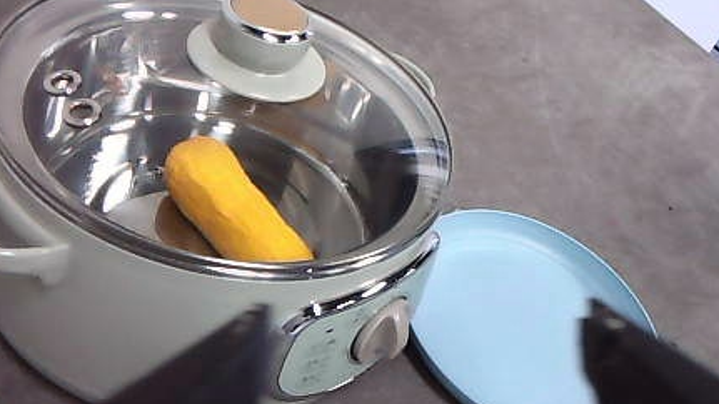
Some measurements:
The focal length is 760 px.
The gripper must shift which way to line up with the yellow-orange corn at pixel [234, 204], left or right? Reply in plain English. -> The yellow-orange corn at pixel [234, 204]? left.
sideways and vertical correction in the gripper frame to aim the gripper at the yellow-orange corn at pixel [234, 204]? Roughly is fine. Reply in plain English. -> In the gripper's frame, pointing the fingers straight at the yellow-orange corn at pixel [234, 204] calls for a shift of 10 cm left and 9 cm down.
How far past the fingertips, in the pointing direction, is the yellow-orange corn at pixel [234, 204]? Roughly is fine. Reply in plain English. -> The yellow-orange corn at pixel [234, 204] is 26 cm ahead.
